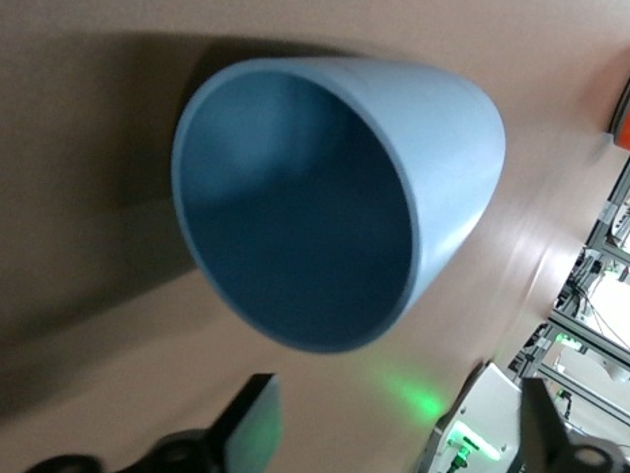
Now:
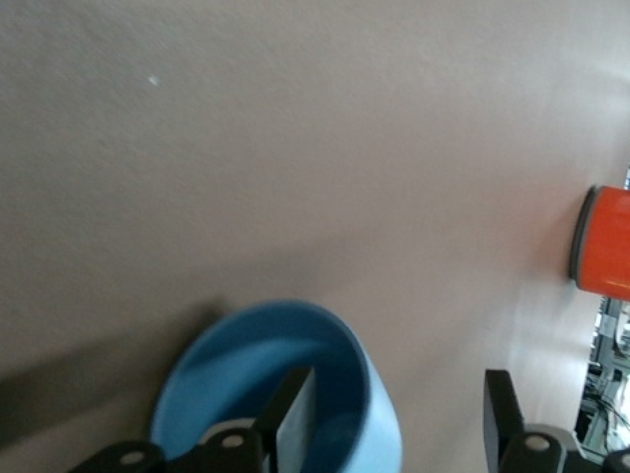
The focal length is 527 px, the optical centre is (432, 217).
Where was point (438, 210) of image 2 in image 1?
out of view
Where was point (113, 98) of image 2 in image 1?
out of view
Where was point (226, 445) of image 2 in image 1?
on the gripper
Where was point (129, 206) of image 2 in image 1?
out of view
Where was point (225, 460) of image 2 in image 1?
on the gripper
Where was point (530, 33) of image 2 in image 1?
out of view
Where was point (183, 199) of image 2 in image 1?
out of view
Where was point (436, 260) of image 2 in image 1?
[531, 6]
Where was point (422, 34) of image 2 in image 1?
out of view
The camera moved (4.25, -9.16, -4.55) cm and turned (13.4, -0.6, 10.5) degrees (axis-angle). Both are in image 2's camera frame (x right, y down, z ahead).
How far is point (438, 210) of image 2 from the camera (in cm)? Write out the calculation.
Match in image 1: out of view, so can't triangulate
Estimated depth ≈ 36.6 cm
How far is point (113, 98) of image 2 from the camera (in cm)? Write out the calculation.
Match in image 1: out of view, so can't triangulate
Estimated depth ≈ 15.1 cm
